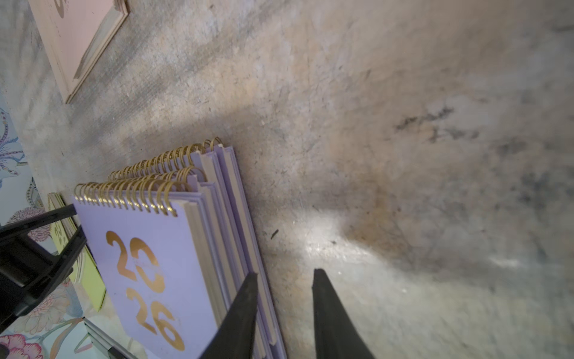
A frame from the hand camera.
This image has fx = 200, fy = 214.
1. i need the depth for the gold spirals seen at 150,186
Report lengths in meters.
0.119 meters.
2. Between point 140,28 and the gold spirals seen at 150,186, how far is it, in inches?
5.1 inches.
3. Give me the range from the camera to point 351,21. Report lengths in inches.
3.5 inches.
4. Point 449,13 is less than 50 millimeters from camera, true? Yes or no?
No.
